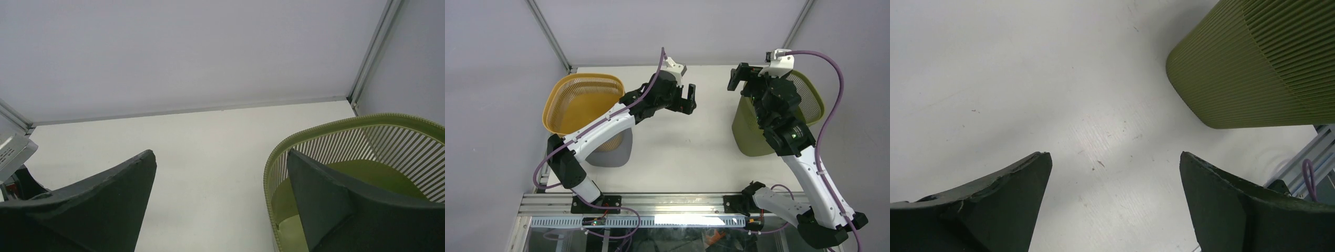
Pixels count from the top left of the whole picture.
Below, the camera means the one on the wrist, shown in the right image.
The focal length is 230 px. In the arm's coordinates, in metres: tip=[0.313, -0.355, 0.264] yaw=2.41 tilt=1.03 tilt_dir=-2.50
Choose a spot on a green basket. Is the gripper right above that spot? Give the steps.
Green basket: at (1258, 62)
Where the gripper would land: (1070, 163)
Gap right in the picture ≈ 0.193 m
Gap up in the picture ≈ 0.120 m
Picture right, in the arm's axes = (cos(yaw), sin(yaw)) = (cos(2.41), sin(2.41)) = (-0.744, 0.668)
Picture up, in the arm's axes = (-sin(yaw), cos(yaw)) = (-0.668, -0.744)
Move = gap right · picture right + gap up · picture up = 0.193 · (-0.744, 0.668) + 0.120 · (-0.668, -0.744) = (-0.224, 0.040) m
Goal = tip + move = (0.313, -0.355) + (-0.224, 0.040) = (0.089, -0.315) m
Length of the move = √((-0.224)² + 0.040²) = 0.228 m
Lined up (within 0.02 m)? 0.228 ≥ 0.02, so no
